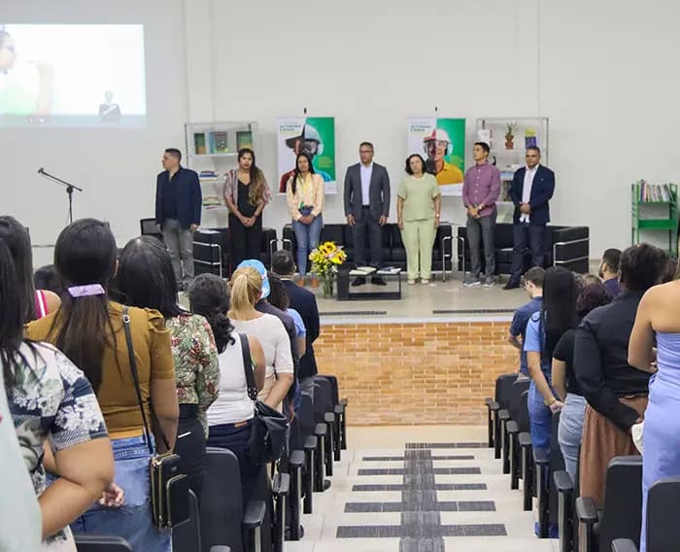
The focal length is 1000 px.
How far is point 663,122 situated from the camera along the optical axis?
521 inches

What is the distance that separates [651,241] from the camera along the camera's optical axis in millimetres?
13414

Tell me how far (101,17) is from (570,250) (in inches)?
271

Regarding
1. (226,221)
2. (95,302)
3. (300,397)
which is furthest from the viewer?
(226,221)

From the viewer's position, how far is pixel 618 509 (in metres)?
3.06

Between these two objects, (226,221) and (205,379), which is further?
(226,221)

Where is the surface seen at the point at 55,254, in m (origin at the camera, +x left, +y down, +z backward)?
(0.71, -0.05, -2.48)

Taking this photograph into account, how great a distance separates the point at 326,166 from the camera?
527 inches

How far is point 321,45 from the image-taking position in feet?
43.6

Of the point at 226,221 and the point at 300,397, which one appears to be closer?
the point at 300,397

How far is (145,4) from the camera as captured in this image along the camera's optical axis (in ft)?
43.7

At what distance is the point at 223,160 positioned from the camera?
13422mm

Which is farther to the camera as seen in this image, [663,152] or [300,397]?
[663,152]

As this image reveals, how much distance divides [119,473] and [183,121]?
11353 millimetres

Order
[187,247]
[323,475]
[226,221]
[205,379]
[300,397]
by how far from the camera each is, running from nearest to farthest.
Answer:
[205,379]
[300,397]
[323,475]
[187,247]
[226,221]

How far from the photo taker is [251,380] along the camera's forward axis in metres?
3.59

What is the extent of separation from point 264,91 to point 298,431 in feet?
29.4

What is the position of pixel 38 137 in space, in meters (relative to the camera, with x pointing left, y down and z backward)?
(4.08, -1.87, -13.48)

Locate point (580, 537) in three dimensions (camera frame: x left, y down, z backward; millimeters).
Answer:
(-817, 890, -3389)

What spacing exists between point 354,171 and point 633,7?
15.0 ft

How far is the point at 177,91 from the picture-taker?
13.5 metres

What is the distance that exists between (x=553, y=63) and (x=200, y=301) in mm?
10661

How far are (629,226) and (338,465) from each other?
778 centimetres
